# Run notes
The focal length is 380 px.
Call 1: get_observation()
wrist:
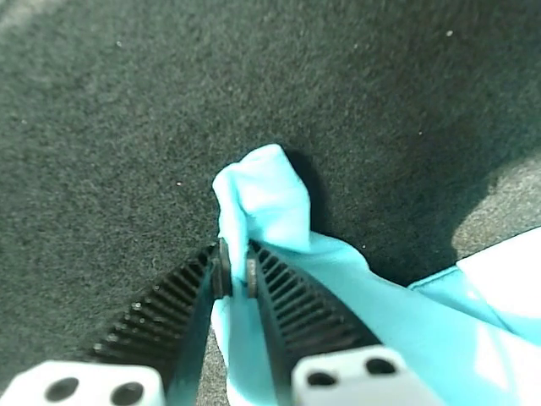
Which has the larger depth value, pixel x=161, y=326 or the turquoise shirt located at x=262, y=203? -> Looks like the turquoise shirt located at x=262, y=203.
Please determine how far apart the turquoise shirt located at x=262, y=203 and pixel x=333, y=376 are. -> About 6.6 cm, straight-line.
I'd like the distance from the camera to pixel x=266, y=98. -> 11.9 cm, roughly.
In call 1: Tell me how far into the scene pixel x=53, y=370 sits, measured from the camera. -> That's 7.5 cm.
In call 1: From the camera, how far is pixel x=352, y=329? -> That's 9.2 cm.
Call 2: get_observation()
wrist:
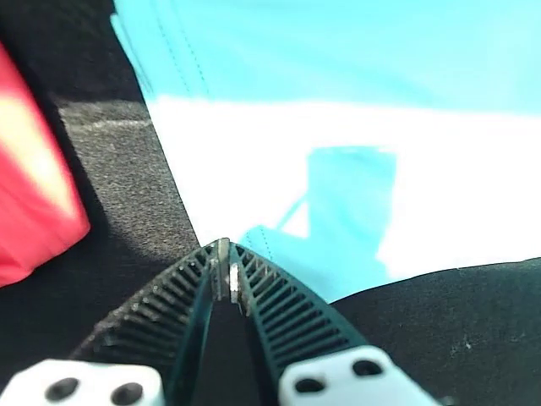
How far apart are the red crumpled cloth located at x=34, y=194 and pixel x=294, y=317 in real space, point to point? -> approx 11.5 cm
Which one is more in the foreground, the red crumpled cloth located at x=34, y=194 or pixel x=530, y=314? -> The red crumpled cloth located at x=34, y=194 is nearer.
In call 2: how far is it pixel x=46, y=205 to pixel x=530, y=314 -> About 23.6 cm apart.
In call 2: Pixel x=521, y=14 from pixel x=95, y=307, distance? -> roughly 21.0 cm
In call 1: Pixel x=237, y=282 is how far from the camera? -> Roughly 13.0 cm.
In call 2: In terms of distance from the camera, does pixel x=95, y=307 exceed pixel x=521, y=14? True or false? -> True.
